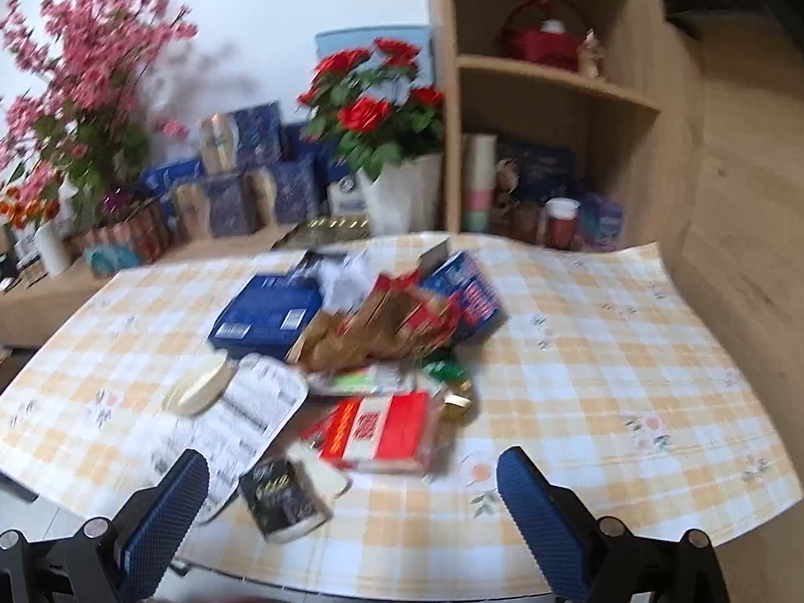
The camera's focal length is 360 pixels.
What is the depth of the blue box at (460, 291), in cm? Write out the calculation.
Real span: about 8.7 cm
Edges: (443, 264), (484, 330)
Span in pixels = sqrt((484 - 443)^2 + (330 - 264)^2) = 78 px
Depth = focal length * real span / span in pixels = 360 * 8.7 / 78 = 40.2 cm
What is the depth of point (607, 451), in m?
0.27
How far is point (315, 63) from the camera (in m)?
0.71
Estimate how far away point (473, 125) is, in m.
0.74
